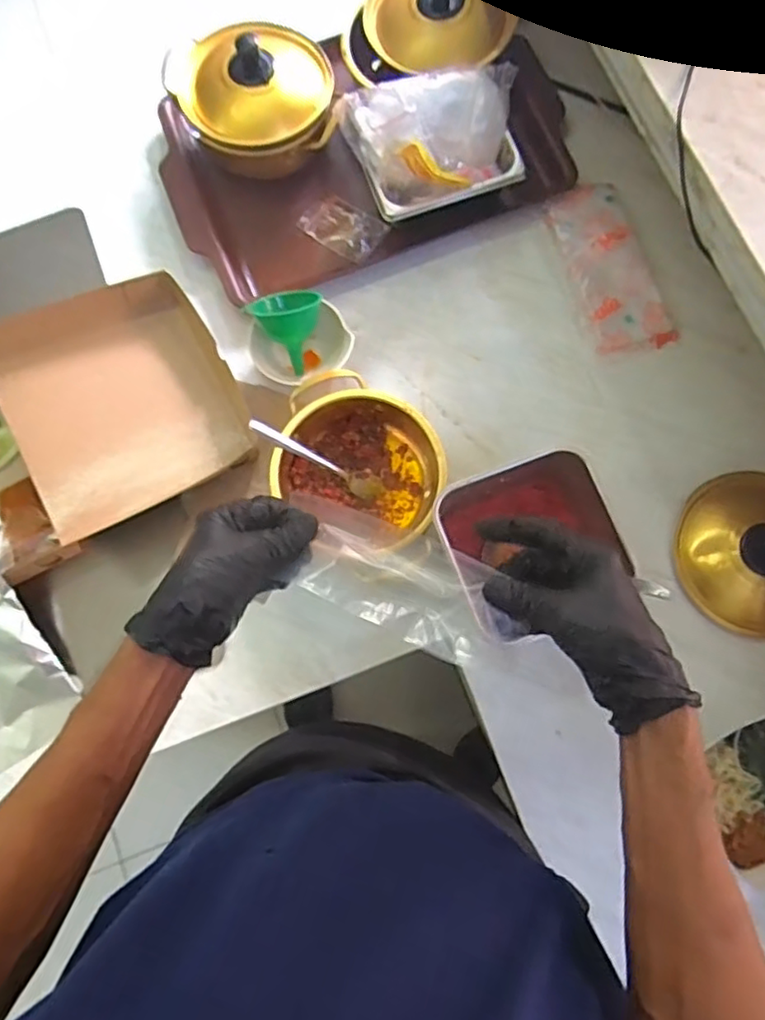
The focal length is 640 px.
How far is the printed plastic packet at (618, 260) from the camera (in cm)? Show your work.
Edges: (571, 191), (641, 350)
True size ≈ 20.5 cm
Size in pixels = √((641 - 571)² + (350 - 191)²) = 174 px
Distance from the camera = focal length × true size / size in pixels = 640 × 20.5 / 174 = 75.4 cm
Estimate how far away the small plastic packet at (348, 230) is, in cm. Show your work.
Edges: (306, 210), (374, 252)
True size ≈ 9.9 cm
Size in pixels = √((374 - 306)² + (252 - 210)²) = 80 px
Distance from the camera = focal length × true size / size in pixels = 640 × 9.9 / 80 = 79.2 cm
